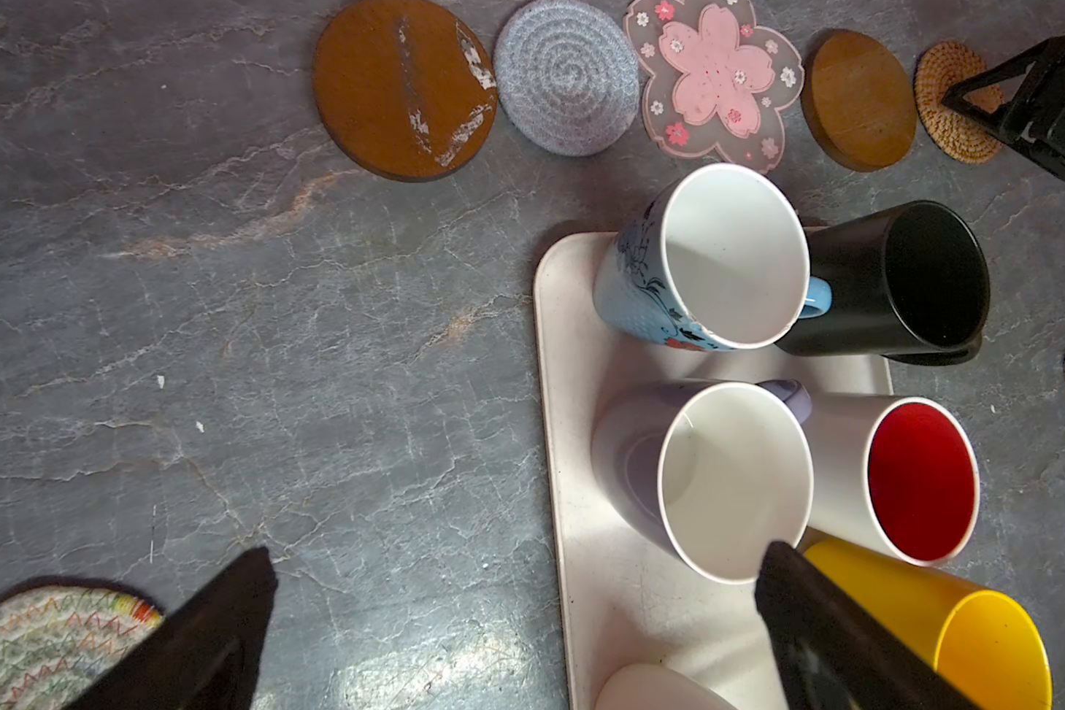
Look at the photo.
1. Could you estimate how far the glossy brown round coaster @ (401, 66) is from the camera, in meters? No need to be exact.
Roughly 0.30 m.
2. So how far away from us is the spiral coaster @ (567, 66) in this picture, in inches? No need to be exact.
Roughly 13 in.
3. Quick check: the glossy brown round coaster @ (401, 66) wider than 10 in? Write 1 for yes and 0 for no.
0
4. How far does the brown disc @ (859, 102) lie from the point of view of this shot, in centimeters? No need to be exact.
Roughly 40 cm.
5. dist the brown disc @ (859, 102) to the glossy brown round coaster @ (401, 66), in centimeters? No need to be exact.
Roughly 36 cm.
